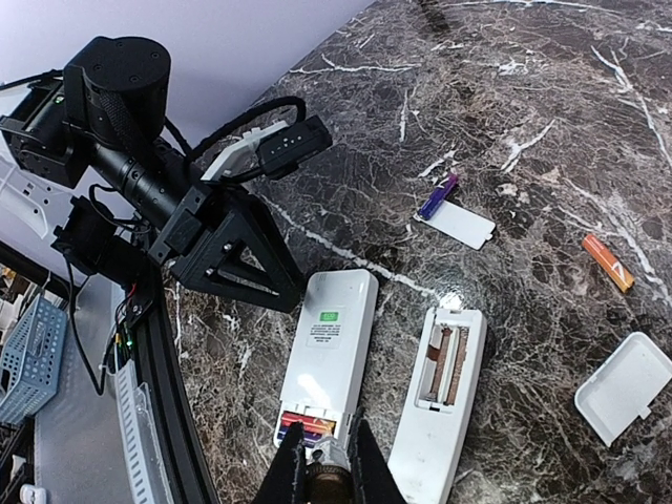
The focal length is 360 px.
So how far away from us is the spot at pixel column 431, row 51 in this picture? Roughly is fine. Estimated at 38cm.
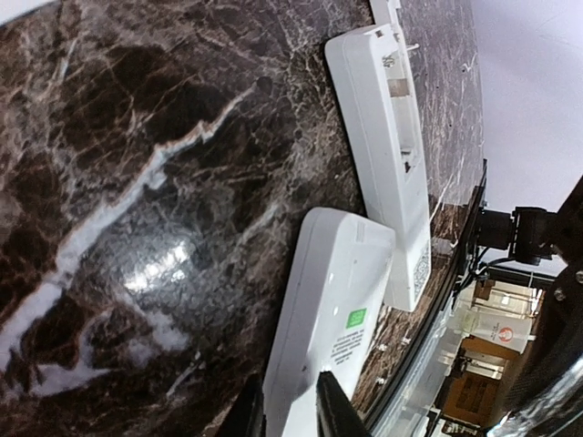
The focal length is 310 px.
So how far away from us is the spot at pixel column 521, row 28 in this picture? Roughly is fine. Estimated at 38cm.
